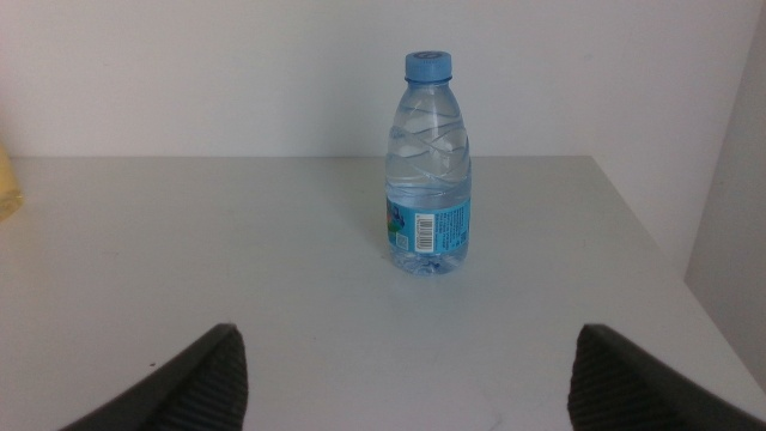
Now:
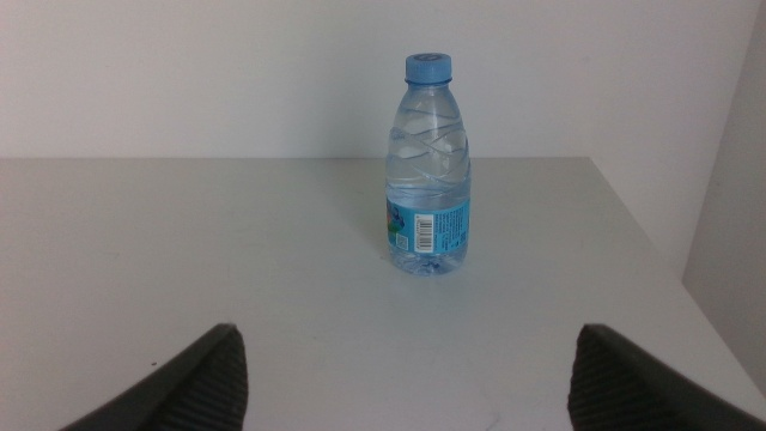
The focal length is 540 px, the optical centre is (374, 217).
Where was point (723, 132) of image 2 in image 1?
[725, 130]
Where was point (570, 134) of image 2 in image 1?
[571, 133]
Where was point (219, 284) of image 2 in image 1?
[218, 284]
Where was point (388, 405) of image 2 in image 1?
[388, 406]
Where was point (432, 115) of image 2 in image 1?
[432, 114]
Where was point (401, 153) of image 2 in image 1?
[401, 152]
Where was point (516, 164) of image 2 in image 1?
[517, 163]
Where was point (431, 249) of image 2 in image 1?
[431, 249]
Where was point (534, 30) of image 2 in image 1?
[535, 28]
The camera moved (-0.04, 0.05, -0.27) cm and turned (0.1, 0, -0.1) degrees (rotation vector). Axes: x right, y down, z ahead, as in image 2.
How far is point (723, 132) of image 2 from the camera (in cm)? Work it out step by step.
In image 1: (725, 130)
Lens distortion: small
Corrected for the turn = (725, 130) rotated by (-0.1, 0, 0.1) degrees = (725, 132)
Parallax in x = 725 - 723 = 2 px, too small to triangulate
Depth ≈ 58.6 cm
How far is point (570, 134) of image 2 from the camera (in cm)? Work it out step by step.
In image 1: (571, 133)
Lens distortion: small
Corrected for the turn = (571, 133) rotated by (-0.1, 0, 0.1) degrees = (571, 134)
Parallax in x = 571 - 570 = 1 px, too small to triangulate
Depth ≈ 60.2 cm
